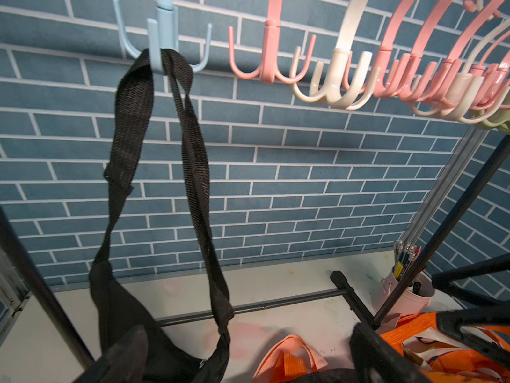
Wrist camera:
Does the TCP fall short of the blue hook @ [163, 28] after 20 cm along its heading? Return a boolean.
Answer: False
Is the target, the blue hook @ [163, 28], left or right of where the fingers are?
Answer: left
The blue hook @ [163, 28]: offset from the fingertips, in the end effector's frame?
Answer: Left: 5.1 cm / up: 11.8 cm / forward: 9.5 cm
